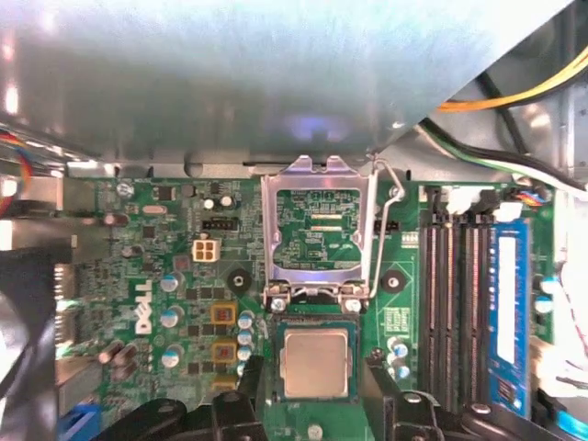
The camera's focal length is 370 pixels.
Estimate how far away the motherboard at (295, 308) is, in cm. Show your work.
Physical span ≈ 20.5 cm
Opposite edges: (75, 306), (534, 312)
Span in the image = √((534 - 75)² + (312 - 306)²) = 459 px
Distance from the camera = focal length × physical span / span in the image = 370 × 20.5 / 459 = 16.5 cm
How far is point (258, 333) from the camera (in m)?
0.17
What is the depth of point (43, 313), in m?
0.12
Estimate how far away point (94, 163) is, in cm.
18.2
